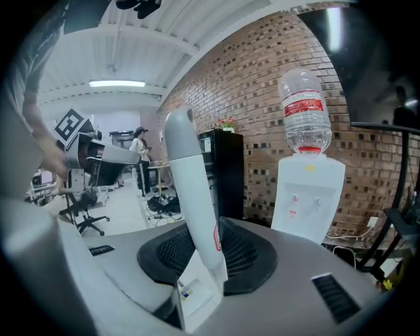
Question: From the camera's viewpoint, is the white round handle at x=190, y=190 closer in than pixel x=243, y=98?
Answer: Yes.

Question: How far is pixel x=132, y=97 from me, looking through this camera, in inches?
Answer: 85.2 inches.

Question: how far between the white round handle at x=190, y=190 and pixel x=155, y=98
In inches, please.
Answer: 151.1 inches.

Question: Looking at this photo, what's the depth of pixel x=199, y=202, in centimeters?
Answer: 7.5 centimeters.

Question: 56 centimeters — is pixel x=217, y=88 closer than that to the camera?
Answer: No.

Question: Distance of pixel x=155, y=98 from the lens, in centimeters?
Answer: 259.1 centimeters.

